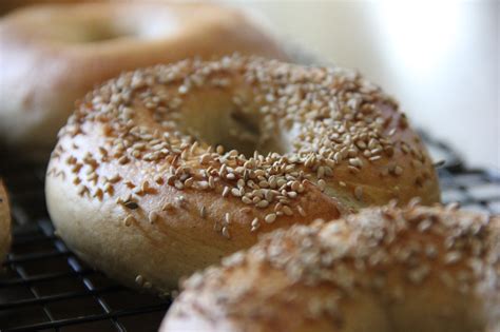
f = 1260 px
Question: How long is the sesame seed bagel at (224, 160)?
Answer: 9.8 cm.

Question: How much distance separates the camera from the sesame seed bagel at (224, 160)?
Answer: 32.3 cm.

